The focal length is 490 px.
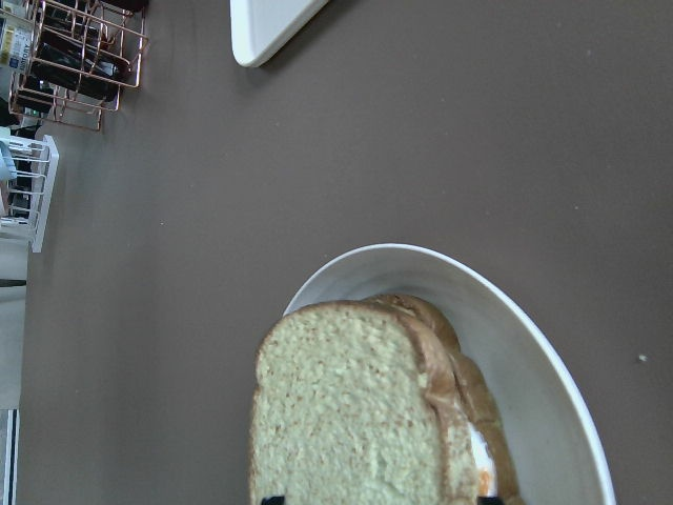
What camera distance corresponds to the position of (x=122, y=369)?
576mm

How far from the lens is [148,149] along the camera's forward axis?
0.566 metres

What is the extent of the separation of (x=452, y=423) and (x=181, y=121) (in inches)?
16.73

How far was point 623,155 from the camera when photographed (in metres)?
0.174

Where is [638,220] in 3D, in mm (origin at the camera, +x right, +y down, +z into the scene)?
(105, -11, 169)

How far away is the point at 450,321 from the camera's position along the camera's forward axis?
0.709ft

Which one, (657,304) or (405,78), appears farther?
(405,78)

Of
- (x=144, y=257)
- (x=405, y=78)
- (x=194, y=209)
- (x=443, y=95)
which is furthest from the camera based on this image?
(x=144, y=257)

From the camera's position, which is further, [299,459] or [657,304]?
[299,459]

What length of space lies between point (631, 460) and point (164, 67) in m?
0.558

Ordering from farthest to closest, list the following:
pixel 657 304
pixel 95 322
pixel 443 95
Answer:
1. pixel 95 322
2. pixel 443 95
3. pixel 657 304

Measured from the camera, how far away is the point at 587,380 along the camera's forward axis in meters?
0.178

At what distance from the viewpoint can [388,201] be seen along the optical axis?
0.861 feet

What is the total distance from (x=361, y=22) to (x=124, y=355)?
46.7 centimetres

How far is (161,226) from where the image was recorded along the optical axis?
1.689ft

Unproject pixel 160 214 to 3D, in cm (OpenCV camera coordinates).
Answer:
(-19.0, -3.9, 52.0)

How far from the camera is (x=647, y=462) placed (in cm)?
16.1

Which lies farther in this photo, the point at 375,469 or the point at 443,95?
the point at 443,95

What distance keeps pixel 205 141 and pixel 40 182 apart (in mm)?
819

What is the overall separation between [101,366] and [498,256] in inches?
23.44

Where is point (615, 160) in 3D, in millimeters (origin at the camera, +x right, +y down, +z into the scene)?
(101, -33, 176)

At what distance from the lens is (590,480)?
156 millimetres

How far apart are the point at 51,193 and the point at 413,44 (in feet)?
3.291
